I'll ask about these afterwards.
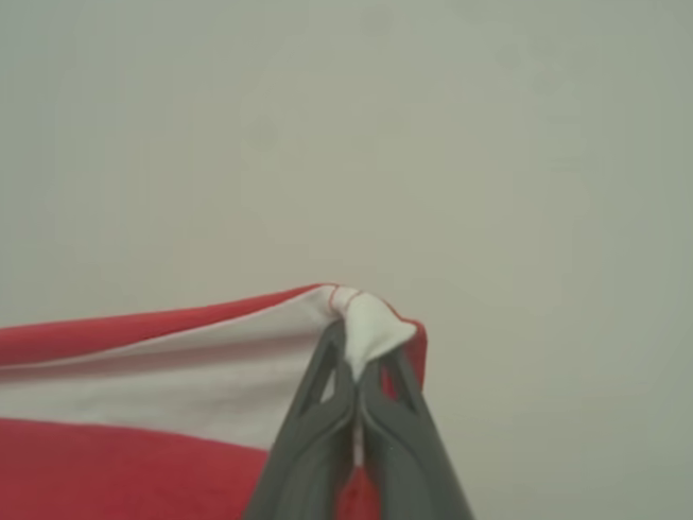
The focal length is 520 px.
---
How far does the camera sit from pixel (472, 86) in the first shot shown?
About 384 mm.

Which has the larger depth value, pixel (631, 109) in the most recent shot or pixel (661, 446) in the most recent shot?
Pixel (631, 109) in the most recent shot.

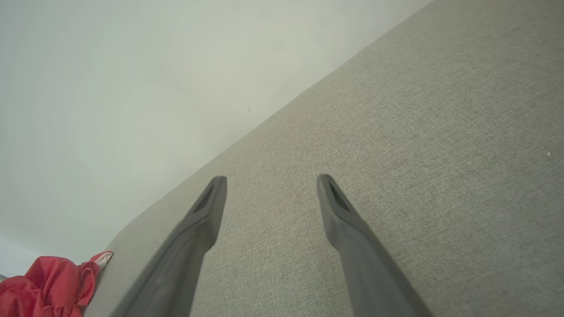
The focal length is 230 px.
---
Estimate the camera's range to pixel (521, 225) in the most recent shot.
Roughly 119 mm.

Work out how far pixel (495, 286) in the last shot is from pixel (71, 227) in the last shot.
1166 mm

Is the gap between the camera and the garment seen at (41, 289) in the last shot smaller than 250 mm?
no

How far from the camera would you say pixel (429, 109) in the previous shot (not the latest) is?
The depth is 393 mm.

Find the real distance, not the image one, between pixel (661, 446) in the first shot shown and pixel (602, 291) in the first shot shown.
Roughly 105 mm.

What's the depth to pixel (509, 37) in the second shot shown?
It's 211 mm away.

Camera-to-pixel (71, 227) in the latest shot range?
Close to 802 mm.

